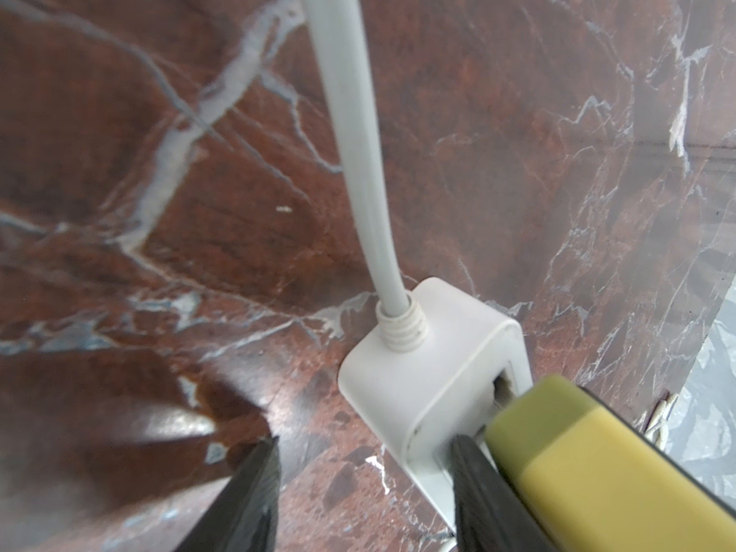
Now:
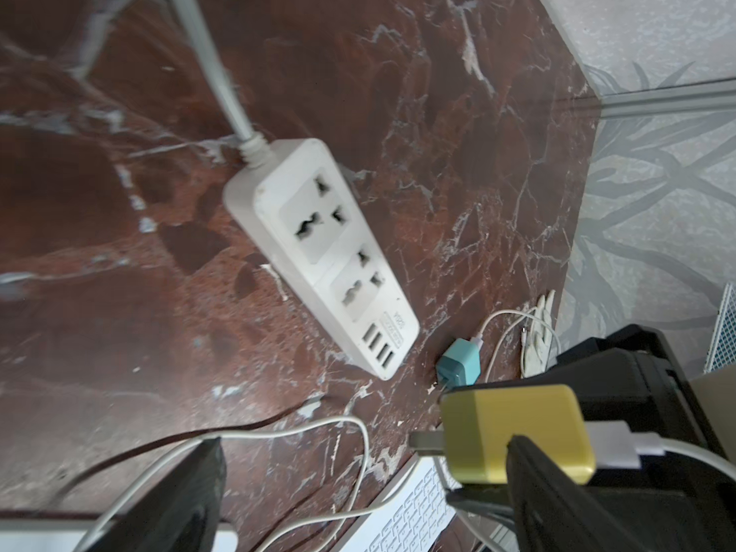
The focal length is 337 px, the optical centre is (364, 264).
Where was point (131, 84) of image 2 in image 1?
[220, 245]
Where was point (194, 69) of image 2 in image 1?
[325, 202]
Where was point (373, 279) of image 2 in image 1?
hidden
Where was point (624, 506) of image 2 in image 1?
out of view
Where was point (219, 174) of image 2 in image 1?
[333, 353]
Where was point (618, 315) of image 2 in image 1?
out of view
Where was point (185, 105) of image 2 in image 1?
[300, 262]
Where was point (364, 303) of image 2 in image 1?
hidden
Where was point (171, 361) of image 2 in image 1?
out of view
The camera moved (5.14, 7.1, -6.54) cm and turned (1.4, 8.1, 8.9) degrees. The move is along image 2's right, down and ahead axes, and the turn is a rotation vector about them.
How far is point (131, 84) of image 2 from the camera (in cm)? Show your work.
Same point in image 1: (220, 245)
Lens distortion: small, but non-square pixels can throw off triangulation
Depth ≈ 13.4 cm
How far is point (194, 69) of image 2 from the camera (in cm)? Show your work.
Same point in image 1: (325, 202)
Lens distortion: small, but non-square pixels can throw off triangulation
Depth ≈ 14.8 cm
